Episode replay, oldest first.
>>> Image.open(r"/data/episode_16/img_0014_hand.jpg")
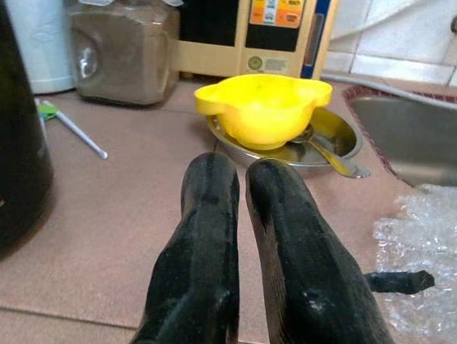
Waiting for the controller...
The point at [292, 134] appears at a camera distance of 32cm.
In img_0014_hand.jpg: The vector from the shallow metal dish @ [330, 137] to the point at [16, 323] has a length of 32cm.
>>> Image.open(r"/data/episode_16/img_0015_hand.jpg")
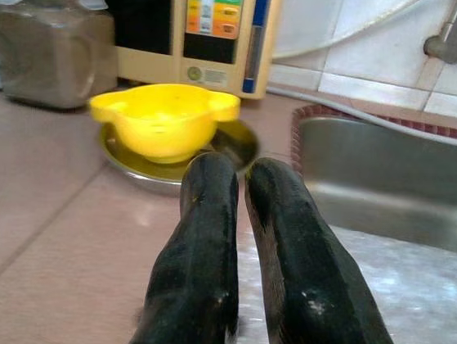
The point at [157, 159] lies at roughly 31cm from the camera.
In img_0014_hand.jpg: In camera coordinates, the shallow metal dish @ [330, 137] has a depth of 37cm.
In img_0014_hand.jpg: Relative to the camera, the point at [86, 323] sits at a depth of 18cm.
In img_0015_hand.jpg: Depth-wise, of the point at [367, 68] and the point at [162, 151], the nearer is the point at [162, 151].
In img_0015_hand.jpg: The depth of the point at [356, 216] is 55cm.
